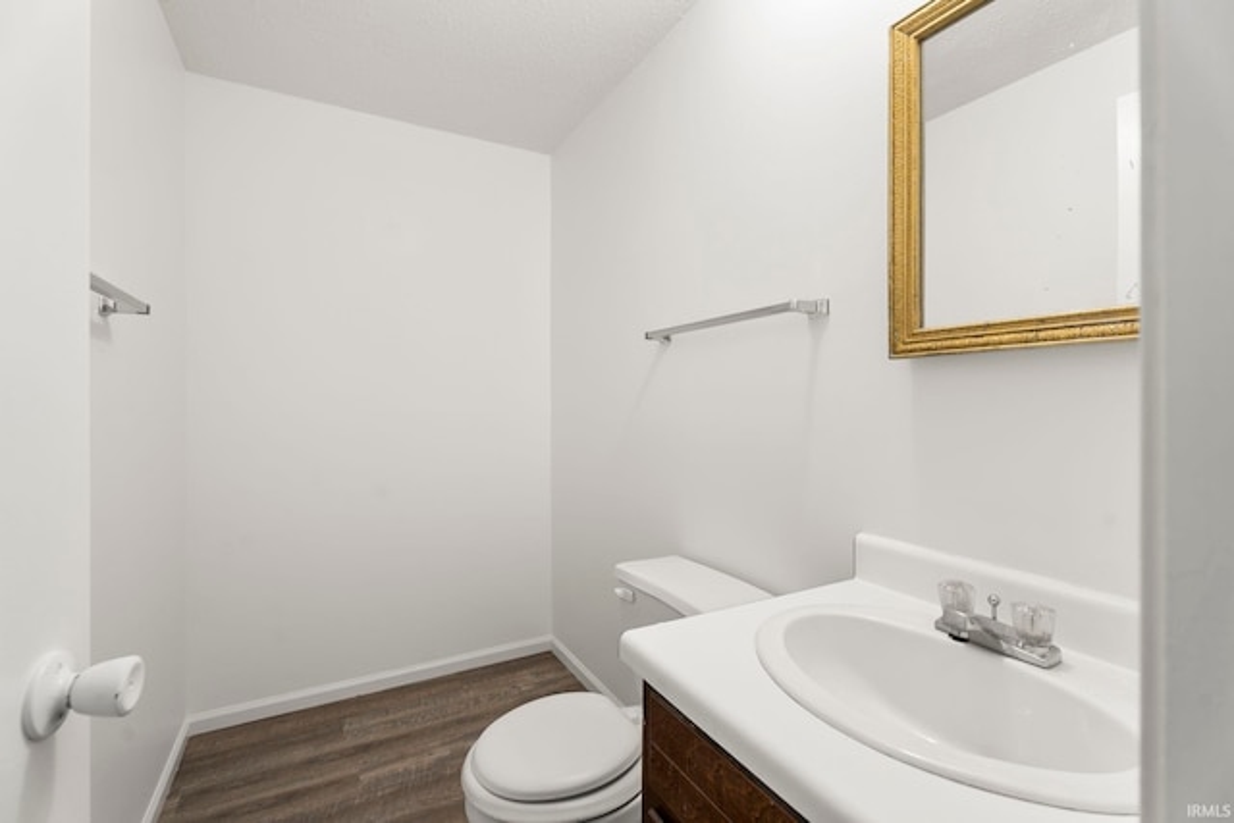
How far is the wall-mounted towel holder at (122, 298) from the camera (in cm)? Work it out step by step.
Endpoints: (89, 278), (150, 313)
Physical span: about 15.6 cm
Span in the image = sqrt((150 - 89)^2 + (313 - 278)^2) = 70 px
Focal length: about 540 px
Depth = focal length * physical span / span in the image = 540 * 15.6 / 70 = 120.3 cm
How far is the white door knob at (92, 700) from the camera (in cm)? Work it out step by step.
Endpoints: (24, 696), (141, 695)
Physical span: about 10.4 cm
Span in the image = sqrt((141 - 24)^2 + (696 - 695)^2) = 117 px
Depth = focal length * physical span / span in the image = 540 * 10.4 / 117 = 48.0 cm
